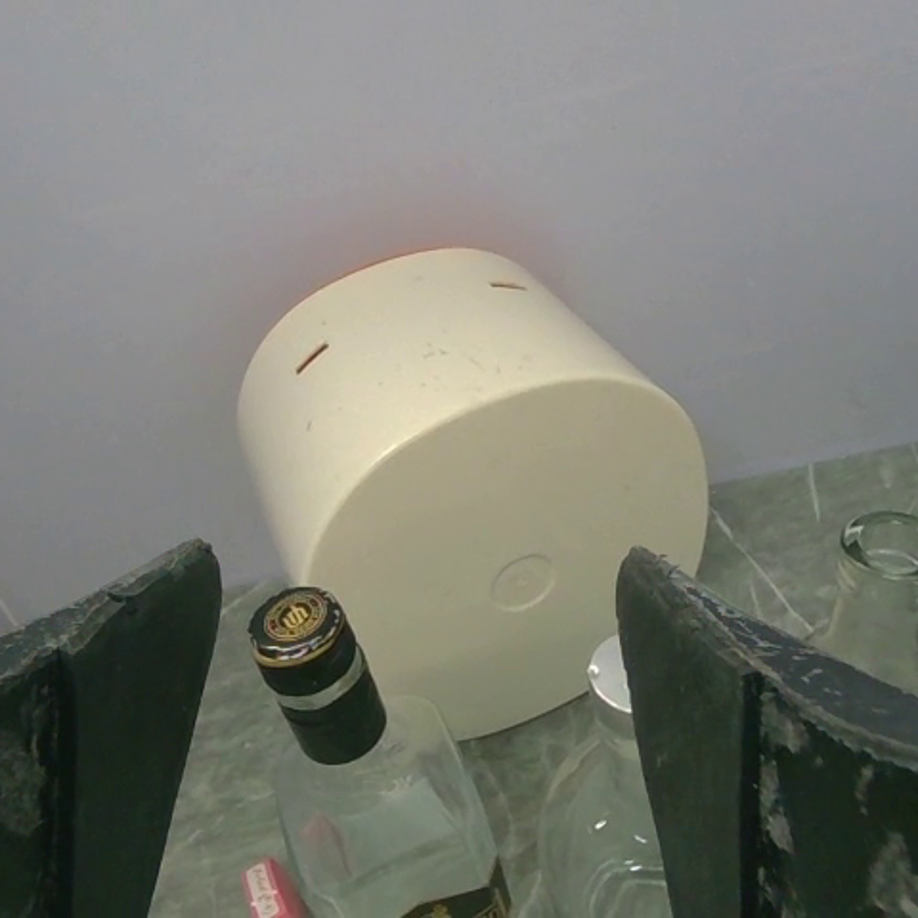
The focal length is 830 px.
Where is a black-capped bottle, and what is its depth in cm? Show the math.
Pixel: (387, 830)
Opposite edges: (276, 783), (451, 739)
Apparent size = √((451 − 276)² + (783 − 739)²) = 180 px
True size ≈ 6.0 cm
Distance from the camera = focal length × true size / apparent size = 830 × 6.0 / 180 = 27.7 cm
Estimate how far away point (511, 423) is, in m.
0.370
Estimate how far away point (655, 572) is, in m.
0.126
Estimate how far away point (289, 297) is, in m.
0.544
